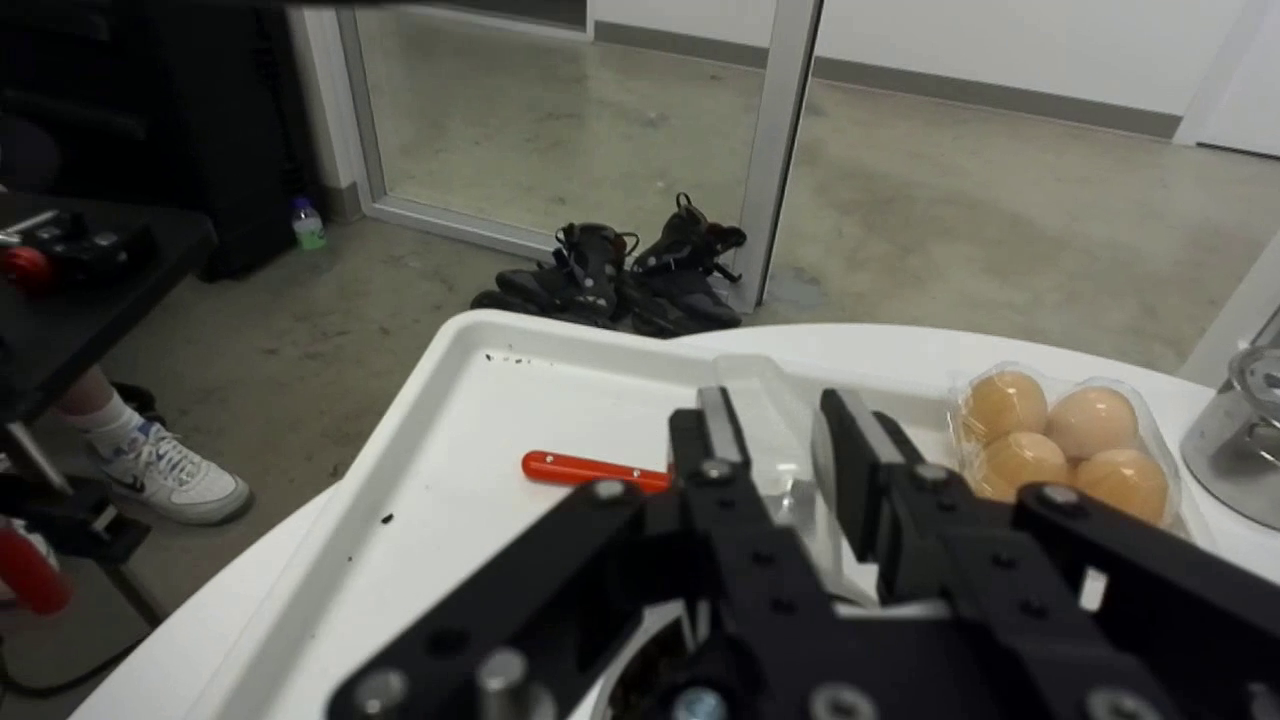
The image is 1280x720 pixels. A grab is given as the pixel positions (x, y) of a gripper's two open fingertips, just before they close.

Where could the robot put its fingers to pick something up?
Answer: [[555, 501], [570, 451]]

